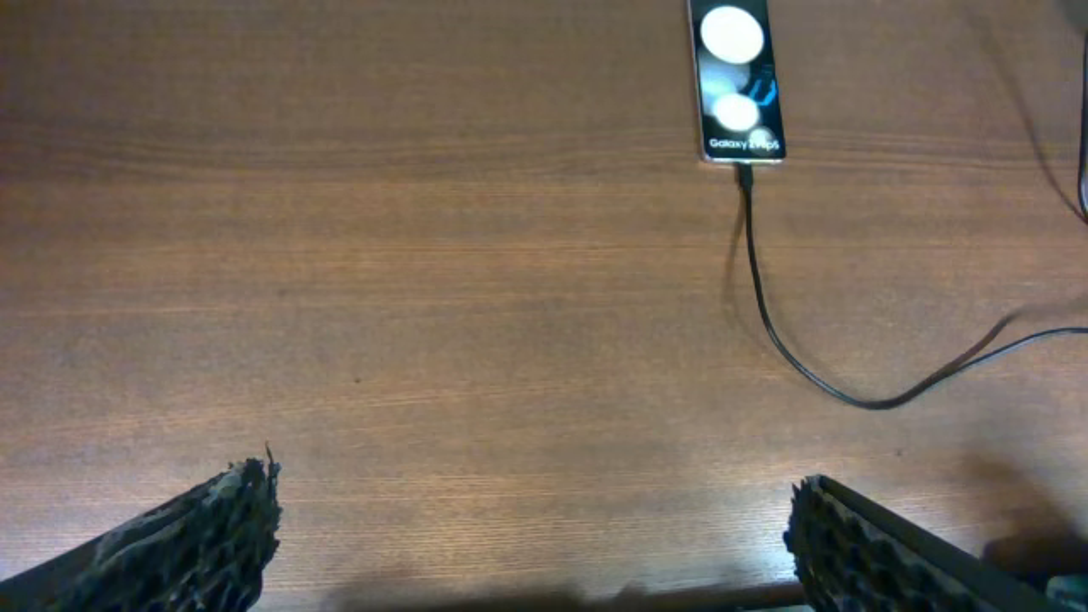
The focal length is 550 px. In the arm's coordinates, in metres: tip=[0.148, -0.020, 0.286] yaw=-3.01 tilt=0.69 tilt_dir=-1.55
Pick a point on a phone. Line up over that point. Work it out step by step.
Phone: pixel (742, 135)
Going straight down, the gripper lands at: (500, 452)
Gap right in the picture ≈ 0.190 m
Gap up in the picture ≈ 0.255 m
Picture right, in the arm's axes = (cos(yaw), sin(yaw)) = (cos(-3.01), sin(-3.01)) = (-0.991, -0.131)
Picture up, in the arm's axes = (-sin(yaw), cos(yaw)) = (0.131, -0.991)
Move = gap right * picture right + gap up * picture up = 0.190 * (-0.991, -0.131) + 0.255 * (0.131, -0.991) = (-0.155, -0.278) m
New position = tip + move = (0.148, -0.020) + (-0.155, -0.278) = (-0.007, -0.298) m
Length of the move = sqrt((-0.155)^2 + (-0.278)^2) = 0.318 m
Lined up to begin with (within 0.02 m)? 0.318 >= 0.02, so no
